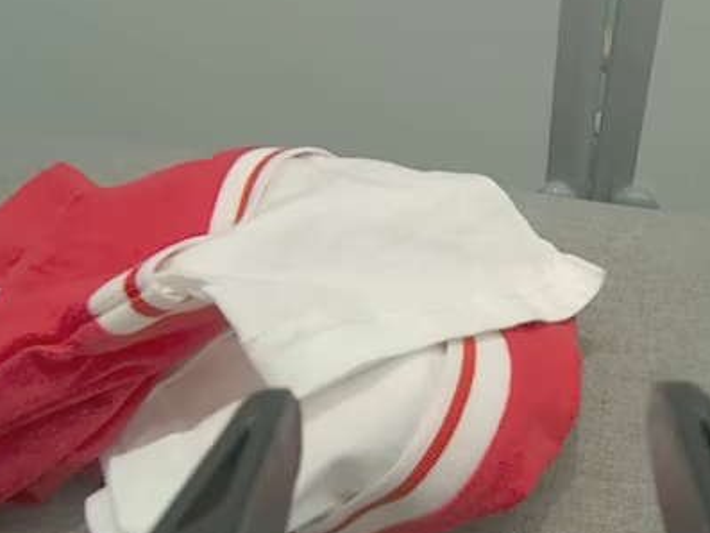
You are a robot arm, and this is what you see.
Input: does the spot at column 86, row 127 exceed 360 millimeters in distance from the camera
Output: yes
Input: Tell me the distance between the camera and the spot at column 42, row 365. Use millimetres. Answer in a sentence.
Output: It's 215 millimeters away.
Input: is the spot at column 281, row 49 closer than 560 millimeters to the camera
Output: no
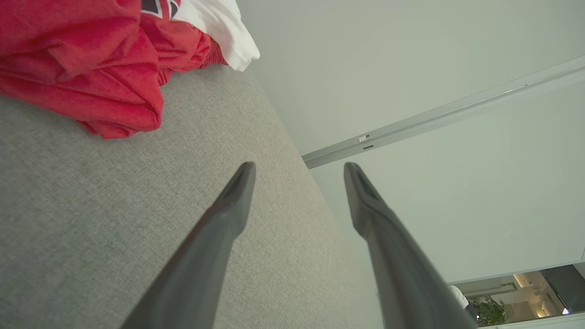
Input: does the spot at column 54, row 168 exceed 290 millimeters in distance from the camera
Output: no
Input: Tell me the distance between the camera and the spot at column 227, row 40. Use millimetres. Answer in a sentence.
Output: It's 218 millimeters away.
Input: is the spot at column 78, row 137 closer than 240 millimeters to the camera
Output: yes
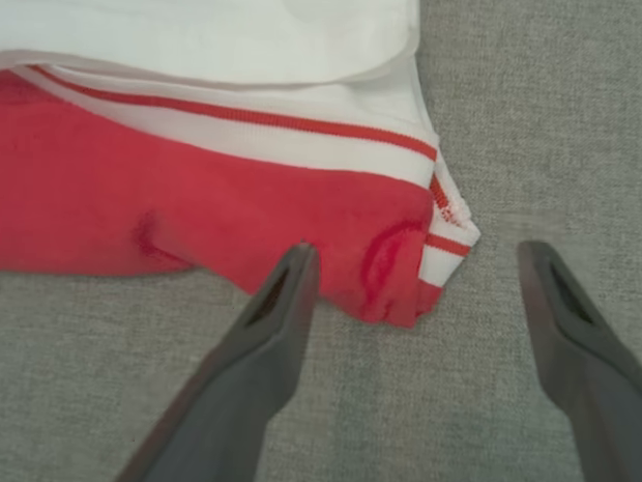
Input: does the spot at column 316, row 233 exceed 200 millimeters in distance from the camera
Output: no
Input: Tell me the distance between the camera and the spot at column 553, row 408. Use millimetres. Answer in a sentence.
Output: It's 137 millimeters away.
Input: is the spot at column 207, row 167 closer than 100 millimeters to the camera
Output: no
